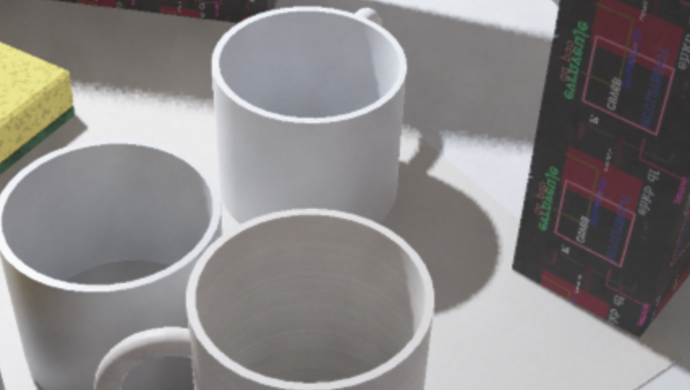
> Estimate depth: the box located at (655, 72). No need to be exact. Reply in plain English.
46 cm, roughly.
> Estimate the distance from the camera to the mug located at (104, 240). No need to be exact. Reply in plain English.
The camera is 56 cm from the mug located at (104, 240).
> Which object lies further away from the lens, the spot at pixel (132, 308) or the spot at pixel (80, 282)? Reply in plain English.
The more distant is the spot at pixel (80, 282).
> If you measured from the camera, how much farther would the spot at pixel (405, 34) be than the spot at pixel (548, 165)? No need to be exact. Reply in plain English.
by 20 cm
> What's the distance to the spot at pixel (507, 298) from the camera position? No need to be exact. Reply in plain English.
I'd say 56 cm.
